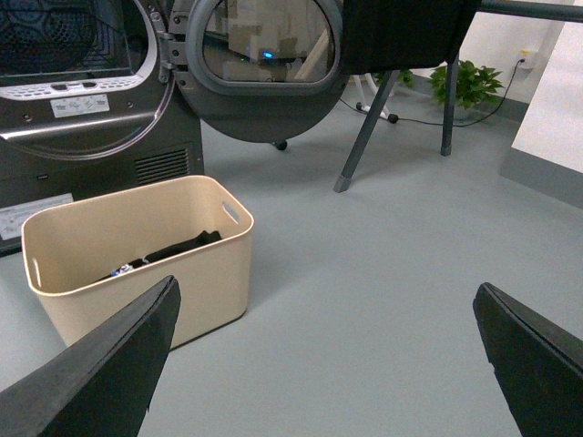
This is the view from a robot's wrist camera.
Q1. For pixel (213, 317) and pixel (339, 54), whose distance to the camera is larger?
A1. Pixel (339, 54), I'd say.

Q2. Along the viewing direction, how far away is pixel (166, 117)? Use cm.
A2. That's 96.3 cm.

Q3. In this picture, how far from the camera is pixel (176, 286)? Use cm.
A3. It's roughly 10.0 cm from the lens.

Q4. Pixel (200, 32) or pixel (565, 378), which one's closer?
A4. Pixel (565, 378) is closer to the camera.

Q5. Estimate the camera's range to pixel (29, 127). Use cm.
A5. The depth is 84.2 cm.

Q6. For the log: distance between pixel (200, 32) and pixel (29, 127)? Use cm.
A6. 46.0 cm

